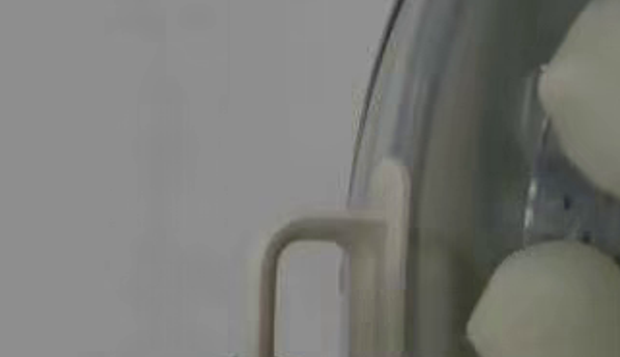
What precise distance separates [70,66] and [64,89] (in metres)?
0.02

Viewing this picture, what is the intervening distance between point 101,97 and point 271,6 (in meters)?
0.15

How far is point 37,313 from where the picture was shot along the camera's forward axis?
0.48m

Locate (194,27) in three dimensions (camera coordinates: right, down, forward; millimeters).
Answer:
(-92, -117, 496)

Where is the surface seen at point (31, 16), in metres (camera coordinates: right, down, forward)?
(-0.218, -0.127, 0.481)

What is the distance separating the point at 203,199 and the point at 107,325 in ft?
0.41

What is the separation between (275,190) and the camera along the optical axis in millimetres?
505

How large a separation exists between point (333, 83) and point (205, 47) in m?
0.10

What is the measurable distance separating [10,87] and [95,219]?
12.3 centimetres

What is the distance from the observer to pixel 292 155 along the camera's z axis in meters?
0.51

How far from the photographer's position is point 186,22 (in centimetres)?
49.5

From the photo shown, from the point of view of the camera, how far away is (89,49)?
0.49 m

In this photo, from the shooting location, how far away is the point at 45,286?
0.48 m

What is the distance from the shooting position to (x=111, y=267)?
486 millimetres

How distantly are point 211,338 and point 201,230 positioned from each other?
86 millimetres

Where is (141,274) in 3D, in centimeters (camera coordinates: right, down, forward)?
(-13.4, 7.6, 48.9)

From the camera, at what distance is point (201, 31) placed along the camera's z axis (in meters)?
0.50

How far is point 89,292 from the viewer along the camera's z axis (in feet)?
1.58
